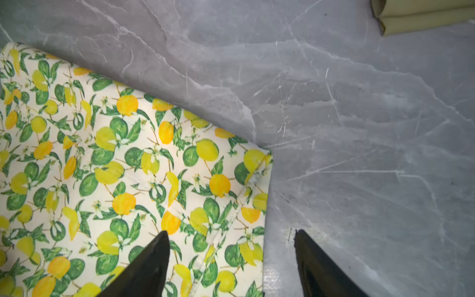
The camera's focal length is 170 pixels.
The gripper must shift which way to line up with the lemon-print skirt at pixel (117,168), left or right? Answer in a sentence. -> Relative to the gripper, the lemon-print skirt at pixel (117,168) is on the left.
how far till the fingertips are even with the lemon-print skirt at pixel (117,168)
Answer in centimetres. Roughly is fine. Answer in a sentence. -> The approach depth from the fingertips to the lemon-print skirt at pixel (117,168) is about 9 centimetres.
